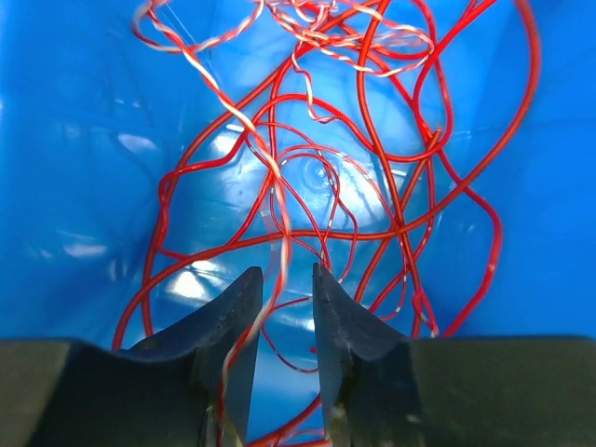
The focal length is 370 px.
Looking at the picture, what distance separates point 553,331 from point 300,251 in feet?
0.339

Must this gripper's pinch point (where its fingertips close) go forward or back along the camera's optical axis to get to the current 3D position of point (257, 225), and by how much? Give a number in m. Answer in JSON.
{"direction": "forward", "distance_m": 0.022}

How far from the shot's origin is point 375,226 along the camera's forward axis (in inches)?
6.89

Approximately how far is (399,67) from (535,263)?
100 millimetres

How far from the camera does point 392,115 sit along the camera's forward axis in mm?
167

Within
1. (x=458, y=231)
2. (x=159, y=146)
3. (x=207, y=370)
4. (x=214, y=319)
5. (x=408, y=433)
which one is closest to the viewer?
(x=408, y=433)

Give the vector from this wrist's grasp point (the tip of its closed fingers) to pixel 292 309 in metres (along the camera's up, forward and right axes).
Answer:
(-0.021, 0.030, 0.002)

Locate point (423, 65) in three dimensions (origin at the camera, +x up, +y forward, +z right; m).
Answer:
(0.072, 0.164, 0.055)

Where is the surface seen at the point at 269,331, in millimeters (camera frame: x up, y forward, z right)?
(-52, 180, -15)

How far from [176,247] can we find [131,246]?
36 millimetres

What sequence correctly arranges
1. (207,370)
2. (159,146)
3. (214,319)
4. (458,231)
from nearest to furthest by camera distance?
(207,370) < (214,319) < (159,146) < (458,231)

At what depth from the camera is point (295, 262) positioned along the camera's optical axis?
0.577 feet

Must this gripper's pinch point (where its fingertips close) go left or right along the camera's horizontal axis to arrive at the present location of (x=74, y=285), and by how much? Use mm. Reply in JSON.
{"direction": "left", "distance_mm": 54}

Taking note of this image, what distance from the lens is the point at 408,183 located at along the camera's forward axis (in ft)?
0.565

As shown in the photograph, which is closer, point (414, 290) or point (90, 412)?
point (90, 412)

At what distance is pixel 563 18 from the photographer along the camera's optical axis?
0.419 ft

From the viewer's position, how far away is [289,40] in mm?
158

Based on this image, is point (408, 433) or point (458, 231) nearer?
point (408, 433)

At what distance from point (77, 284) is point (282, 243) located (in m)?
0.092

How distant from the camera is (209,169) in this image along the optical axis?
164mm

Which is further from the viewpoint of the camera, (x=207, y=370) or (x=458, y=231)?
(x=458, y=231)

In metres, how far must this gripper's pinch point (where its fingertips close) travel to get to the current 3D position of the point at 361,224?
0.047

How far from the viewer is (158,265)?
0.517 feet

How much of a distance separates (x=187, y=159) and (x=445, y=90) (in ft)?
0.394

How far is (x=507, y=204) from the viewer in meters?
0.135

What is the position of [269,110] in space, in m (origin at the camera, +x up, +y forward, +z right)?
(0.051, 0.163, -0.013)

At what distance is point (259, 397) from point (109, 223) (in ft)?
0.369
